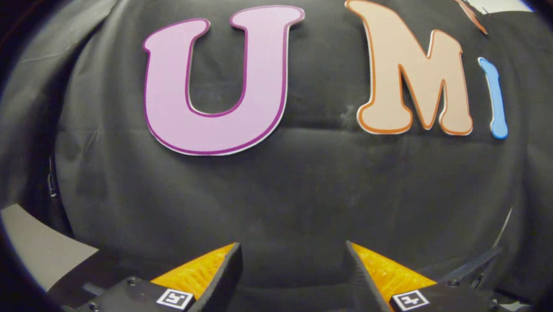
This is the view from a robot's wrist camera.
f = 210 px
Q: Quick one: depth of the black cloth wall located at [295, 197]? Answer in a sentence.
A: From the viewpoint of this photo, the black cloth wall located at [295, 197] is 32.6 cm away.
Q: Tell me the distance from the camera to point [214, 118]. Tell me briefly.
A: Point [214, 118] sits 31.5 cm from the camera.
Q: Which is farther from the spot the photo was taken from, point [211, 283] or point [258, 170]? Answer in a sentence.
A: Between point [211, 283] and point [258, 170], the greater distance from the camera belongs to point [258, 170].
Q: Please determine how far apart point [268, 33] and the black cloth wall located at [295, 197] are. Answer in a sentence.
A: The distance separating point [268, 33] and the black cloth wall located at [295, 197] is roughly 31.6 cm.
Q: From the camera, how far is point [347, 56]? Tell me briefly.
A: Point [347, 56] appears at a camera distance of 29.7 cm.
